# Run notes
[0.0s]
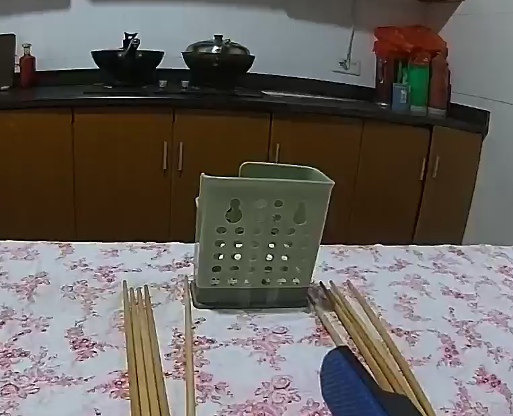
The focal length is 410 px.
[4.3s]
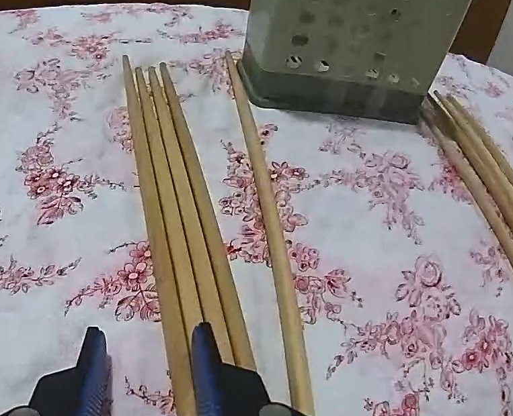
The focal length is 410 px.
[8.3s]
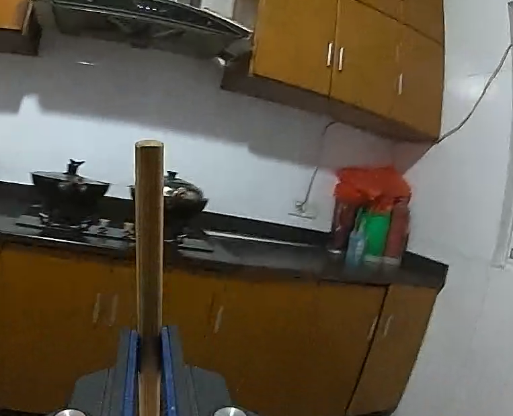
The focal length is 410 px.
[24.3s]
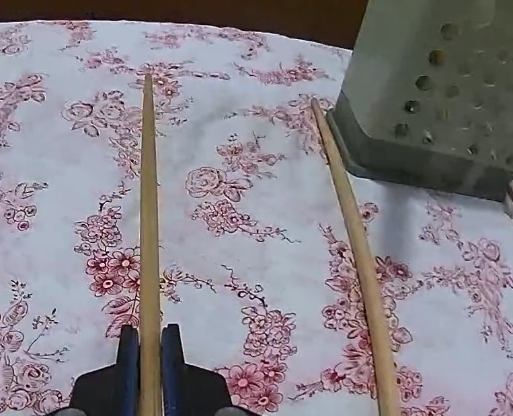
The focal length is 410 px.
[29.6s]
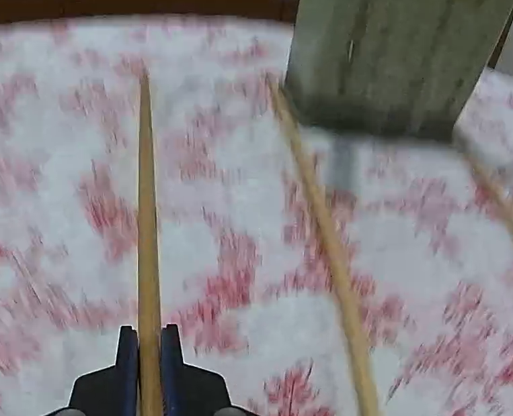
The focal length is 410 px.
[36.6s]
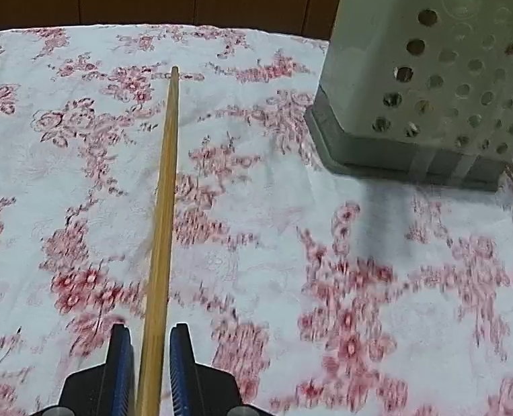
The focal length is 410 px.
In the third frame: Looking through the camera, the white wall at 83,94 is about 171cm away.
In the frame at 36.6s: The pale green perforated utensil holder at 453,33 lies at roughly 15cm from the camera.
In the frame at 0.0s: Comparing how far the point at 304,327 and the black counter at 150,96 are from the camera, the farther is the black counter at 150,96.
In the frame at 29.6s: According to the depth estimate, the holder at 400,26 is 21cm from the camera.
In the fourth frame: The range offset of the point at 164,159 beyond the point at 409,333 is 3cm.
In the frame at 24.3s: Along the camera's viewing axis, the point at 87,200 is 16cm out.
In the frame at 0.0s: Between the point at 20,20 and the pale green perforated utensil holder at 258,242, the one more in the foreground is the pale green perforated utensil holder at 258,242.
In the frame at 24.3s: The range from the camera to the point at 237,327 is 14cm.
